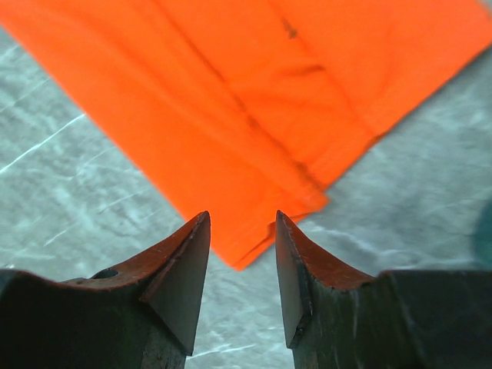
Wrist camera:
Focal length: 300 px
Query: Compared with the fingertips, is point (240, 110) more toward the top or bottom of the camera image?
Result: Point (240, 110) is closer to the top edge than the fingertips.
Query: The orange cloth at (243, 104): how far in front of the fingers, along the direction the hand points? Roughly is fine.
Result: That'd be 10 cm.
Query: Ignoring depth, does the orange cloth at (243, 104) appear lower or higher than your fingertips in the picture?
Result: The orange cloth at (243, 104) is higher in the picture.
